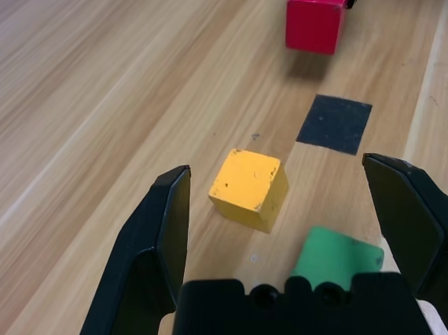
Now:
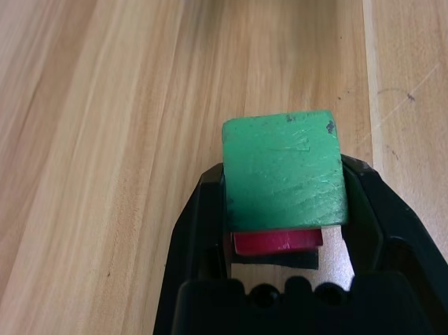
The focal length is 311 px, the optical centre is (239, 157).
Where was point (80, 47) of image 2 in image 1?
[236, 15]
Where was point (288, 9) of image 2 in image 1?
[382, 10]
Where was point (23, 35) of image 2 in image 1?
[204, 5]
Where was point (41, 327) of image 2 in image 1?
[170, 148]
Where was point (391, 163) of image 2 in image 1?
[430, 107]
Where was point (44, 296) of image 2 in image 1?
[176, 133]
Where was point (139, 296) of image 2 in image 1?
[232, 145]
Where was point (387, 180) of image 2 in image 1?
[425, 115]
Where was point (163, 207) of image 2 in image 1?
[262, 103]
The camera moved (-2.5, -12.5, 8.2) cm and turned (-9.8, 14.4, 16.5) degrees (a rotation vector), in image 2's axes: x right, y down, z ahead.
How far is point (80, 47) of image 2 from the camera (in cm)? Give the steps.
In image 1: (236, 15)
Lens distortion: small
With the camera's turn undone = (236, 15) rotated by (9.8, -14.4, -16.5) degrees = (96, -45)
Disparity in y = -45 − 47 = -92 px
Pixels from centre = -45 − 157 = -202 px
Depth = (focal length × move down − pixels from centre × move ahead) / disparity = (311 × (-12.5) − (-202) × 8.2) / (-92) = (-3887.5 − (-1656.4)) / (-92) = -2231.1 / (-92) = 24.3 cm
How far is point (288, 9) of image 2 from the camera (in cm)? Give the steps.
In image 1: (382, 10)
Lens distortion: small
With the camera's turn undone = (382, 10) rotated by (9.8, -14.4, -16.5) degrees = (251, -75)
Disparity in y = -75 − 9 = -84 px
Pixels from centre = -75 − 157 = -232 px
Depth = (focal length × move down − pixels from centre × move ahead) / disparity = (311 × (-12.5) − (-232) × 8.2) / (-84) = (-3887.5 − (-1902.4)) / (-84) = -1985.1 / (-84) = 23.6 cm
